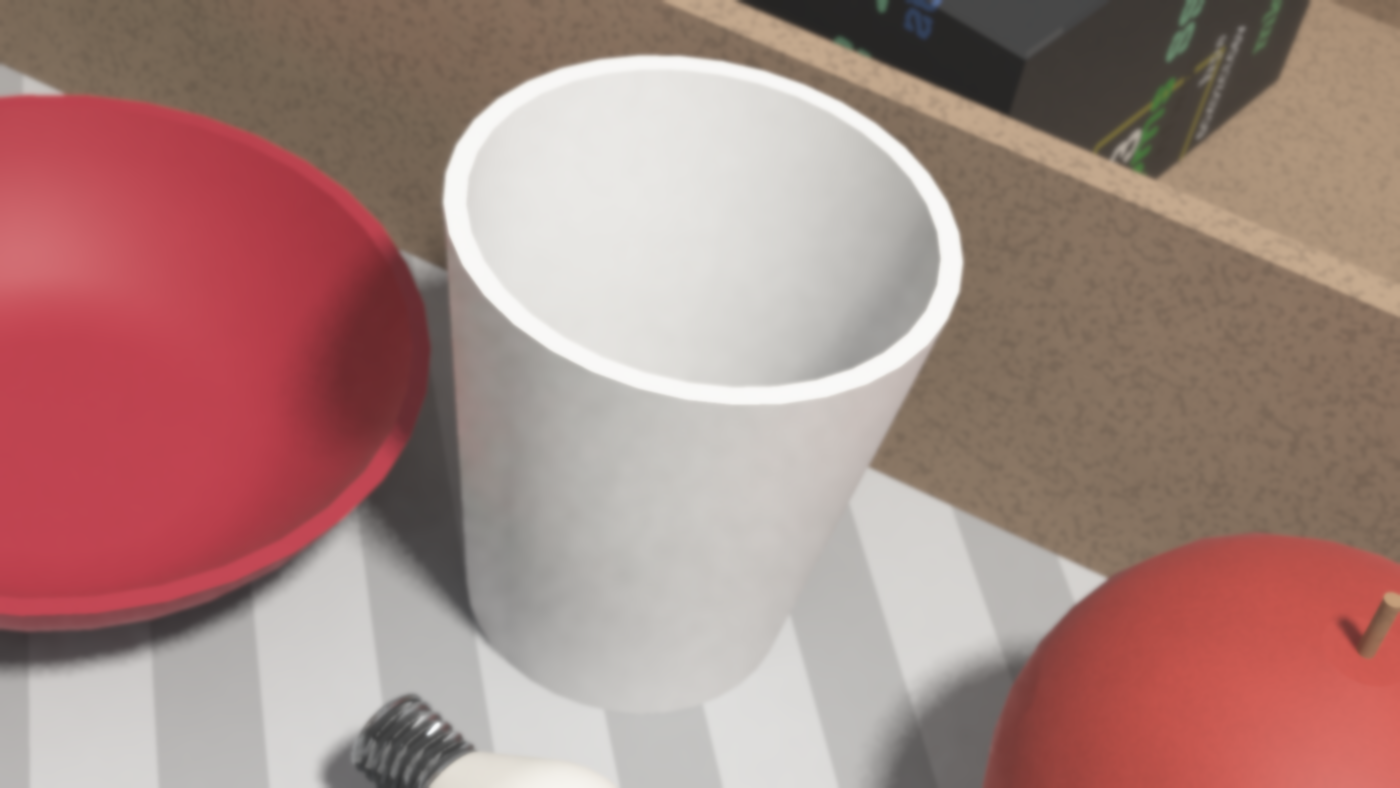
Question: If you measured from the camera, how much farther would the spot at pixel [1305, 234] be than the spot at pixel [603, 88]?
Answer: 12.5 centimetres

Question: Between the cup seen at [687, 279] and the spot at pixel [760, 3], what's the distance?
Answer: 6.4 centimetres

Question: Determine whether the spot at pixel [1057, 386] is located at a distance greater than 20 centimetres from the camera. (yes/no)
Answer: yes

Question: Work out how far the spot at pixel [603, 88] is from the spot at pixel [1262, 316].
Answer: 10.5 centimetres

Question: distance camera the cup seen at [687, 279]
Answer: 39.7 centimetres

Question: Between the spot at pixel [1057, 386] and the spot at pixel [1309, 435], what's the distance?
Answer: 4.1 centimetres

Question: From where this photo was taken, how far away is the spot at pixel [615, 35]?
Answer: 40.3 centimetres

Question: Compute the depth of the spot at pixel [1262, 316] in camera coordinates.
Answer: 37.9 centimetres

